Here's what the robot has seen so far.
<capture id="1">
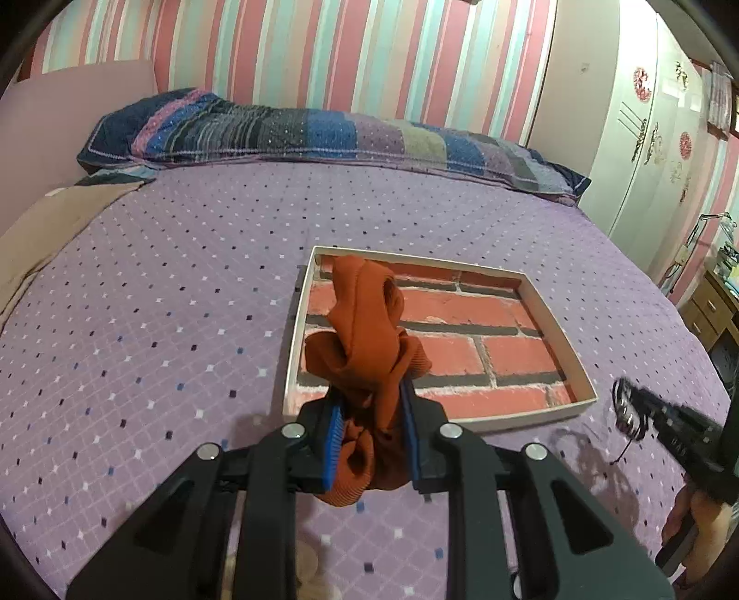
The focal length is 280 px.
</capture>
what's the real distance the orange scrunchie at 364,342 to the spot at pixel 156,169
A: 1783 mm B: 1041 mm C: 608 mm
B
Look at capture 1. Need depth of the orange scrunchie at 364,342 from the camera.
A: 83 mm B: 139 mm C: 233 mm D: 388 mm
A
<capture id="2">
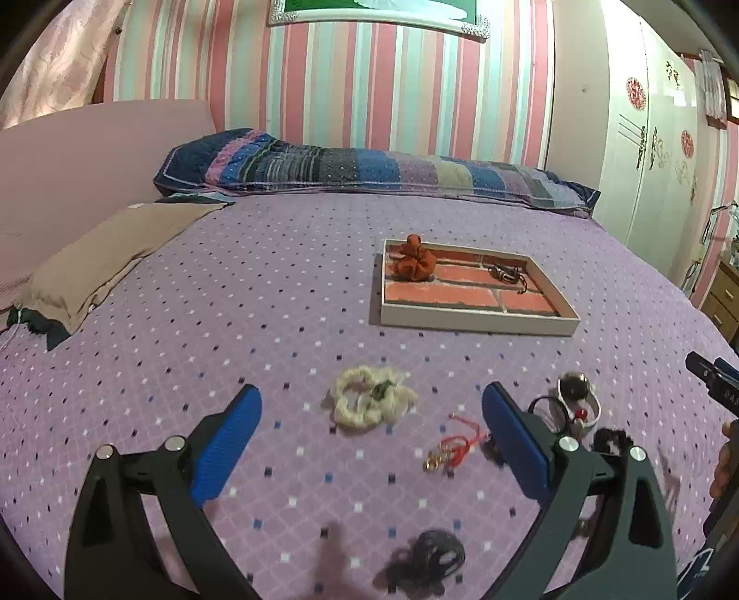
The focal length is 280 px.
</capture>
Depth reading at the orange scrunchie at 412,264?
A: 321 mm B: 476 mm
B
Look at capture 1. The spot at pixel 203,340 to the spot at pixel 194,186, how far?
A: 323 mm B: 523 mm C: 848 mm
B
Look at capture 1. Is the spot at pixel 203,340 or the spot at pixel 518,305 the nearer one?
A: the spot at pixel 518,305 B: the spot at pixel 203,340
B
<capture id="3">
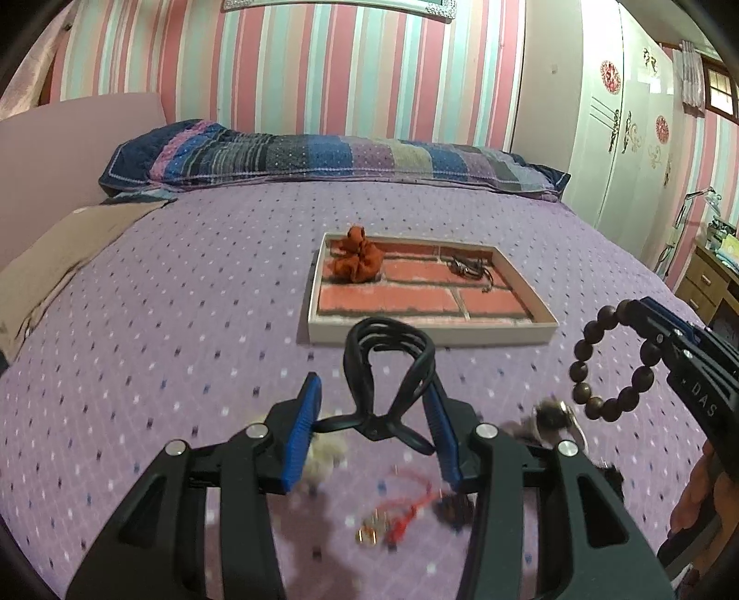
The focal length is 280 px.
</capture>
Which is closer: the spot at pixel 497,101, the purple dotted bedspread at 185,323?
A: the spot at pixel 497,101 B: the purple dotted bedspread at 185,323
B
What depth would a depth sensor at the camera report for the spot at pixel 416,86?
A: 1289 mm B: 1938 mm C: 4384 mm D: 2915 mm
A
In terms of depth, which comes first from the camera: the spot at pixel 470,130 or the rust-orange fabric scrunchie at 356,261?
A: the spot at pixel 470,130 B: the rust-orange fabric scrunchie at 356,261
B
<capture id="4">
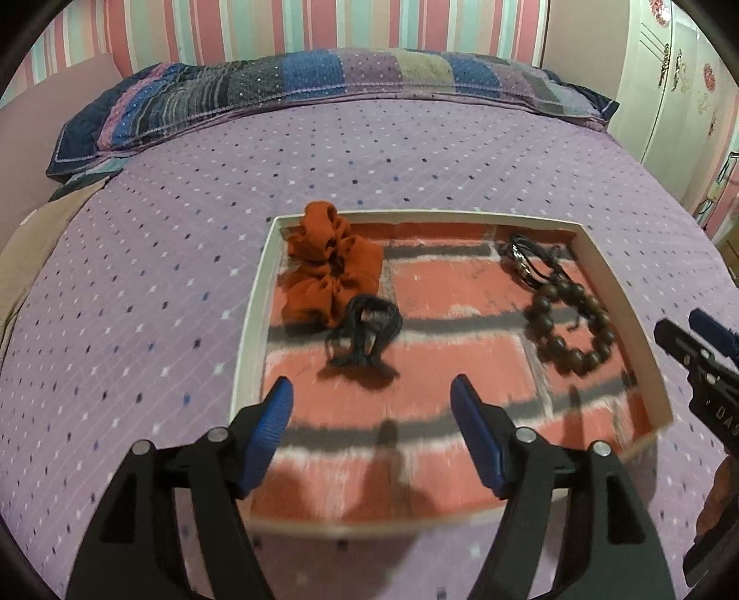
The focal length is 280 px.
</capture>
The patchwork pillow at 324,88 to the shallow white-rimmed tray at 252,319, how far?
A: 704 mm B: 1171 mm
A
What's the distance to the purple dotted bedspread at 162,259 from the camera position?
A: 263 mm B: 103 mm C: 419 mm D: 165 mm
A
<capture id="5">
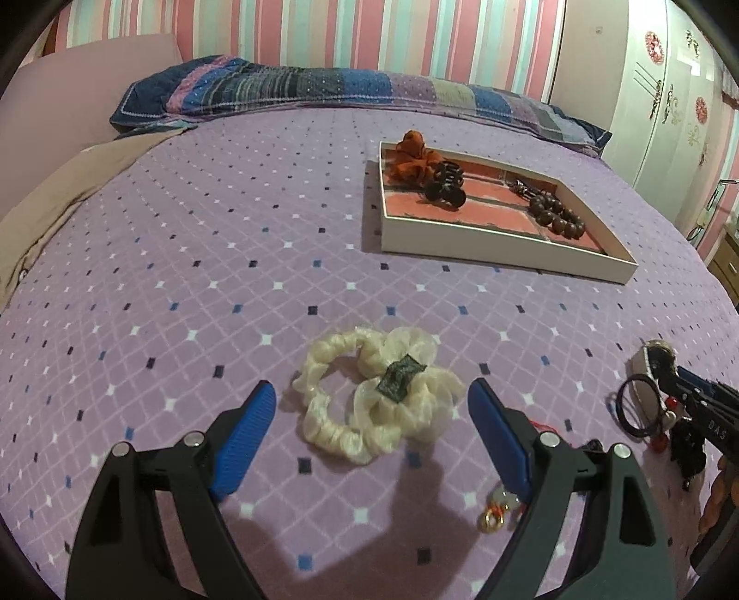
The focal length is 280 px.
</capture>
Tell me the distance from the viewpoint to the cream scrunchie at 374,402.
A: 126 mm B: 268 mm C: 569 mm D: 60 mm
A
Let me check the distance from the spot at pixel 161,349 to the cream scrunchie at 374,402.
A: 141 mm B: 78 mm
A
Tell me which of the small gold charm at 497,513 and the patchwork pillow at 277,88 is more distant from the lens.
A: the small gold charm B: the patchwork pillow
B
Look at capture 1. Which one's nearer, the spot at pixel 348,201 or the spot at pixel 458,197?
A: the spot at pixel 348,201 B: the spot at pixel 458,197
A
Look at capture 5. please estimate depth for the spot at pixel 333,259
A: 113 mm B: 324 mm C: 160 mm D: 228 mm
D
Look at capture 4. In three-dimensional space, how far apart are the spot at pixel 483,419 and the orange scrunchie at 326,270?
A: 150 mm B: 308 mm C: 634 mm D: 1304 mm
A
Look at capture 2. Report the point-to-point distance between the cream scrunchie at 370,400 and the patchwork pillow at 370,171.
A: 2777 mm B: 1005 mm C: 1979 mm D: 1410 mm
B
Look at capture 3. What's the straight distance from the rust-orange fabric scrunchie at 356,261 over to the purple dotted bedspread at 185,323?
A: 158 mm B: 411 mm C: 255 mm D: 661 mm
C
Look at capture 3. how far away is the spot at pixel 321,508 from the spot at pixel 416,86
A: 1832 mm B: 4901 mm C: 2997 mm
A
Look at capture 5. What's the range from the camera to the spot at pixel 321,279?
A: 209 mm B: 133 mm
A
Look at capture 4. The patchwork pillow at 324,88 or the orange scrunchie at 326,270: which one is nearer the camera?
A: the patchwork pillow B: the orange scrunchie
B
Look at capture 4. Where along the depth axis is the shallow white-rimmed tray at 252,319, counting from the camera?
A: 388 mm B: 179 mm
B
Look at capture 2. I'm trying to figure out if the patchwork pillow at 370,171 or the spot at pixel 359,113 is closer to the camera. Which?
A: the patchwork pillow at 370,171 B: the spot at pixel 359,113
A
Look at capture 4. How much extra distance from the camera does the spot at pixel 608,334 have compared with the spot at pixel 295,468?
34 mm
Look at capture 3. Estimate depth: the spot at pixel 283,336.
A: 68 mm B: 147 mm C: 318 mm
C
